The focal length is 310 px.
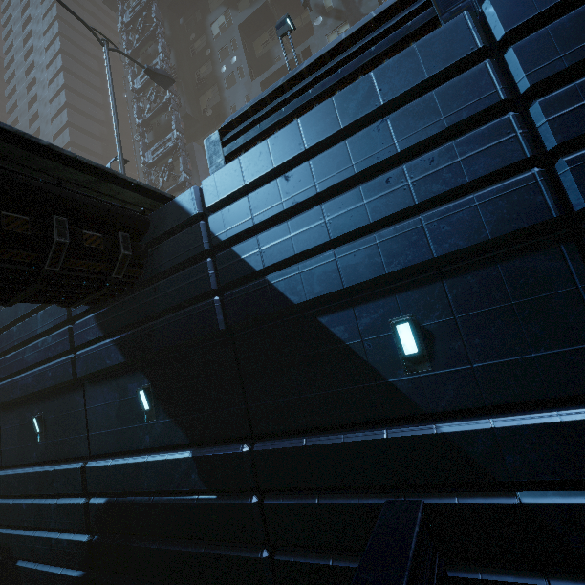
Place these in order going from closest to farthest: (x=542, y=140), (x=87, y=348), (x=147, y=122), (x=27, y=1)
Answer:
1. (x=542, y=140)
2. (x=87, y=348)
3. (x=147, y=122)
4. (x=27, y=1)

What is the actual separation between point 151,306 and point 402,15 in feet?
26.5

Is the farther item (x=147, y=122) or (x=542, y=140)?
(x=147, y=122)

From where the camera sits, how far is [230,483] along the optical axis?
619 centimetres

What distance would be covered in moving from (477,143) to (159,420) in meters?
8.69

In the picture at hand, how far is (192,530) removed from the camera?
21.6ft

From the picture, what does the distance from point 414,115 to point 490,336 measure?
3684 mm

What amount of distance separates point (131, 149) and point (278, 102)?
51144mm

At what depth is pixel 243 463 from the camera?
6.08m

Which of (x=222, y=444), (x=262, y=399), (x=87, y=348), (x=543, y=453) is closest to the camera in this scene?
(x=543, y=453)

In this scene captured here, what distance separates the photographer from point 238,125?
24.6ft

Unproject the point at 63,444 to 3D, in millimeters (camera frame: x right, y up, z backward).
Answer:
(-7197, -4774, -9651)

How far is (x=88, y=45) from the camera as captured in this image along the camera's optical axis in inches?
1853

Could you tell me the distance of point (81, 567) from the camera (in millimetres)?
8382

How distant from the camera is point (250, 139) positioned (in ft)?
23.6

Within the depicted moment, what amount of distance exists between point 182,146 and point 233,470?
2606 centimetres

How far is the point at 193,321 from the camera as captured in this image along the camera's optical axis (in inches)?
277

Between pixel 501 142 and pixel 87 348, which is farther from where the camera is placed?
pixel 87 348

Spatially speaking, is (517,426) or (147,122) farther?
(147,122)

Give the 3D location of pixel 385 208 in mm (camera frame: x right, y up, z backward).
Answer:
(1554, 1388, -5089)

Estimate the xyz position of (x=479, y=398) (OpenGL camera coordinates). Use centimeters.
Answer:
(273, -155, -443)

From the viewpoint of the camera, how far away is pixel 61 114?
41111 millimetres

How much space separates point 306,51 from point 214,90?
30.1 feet
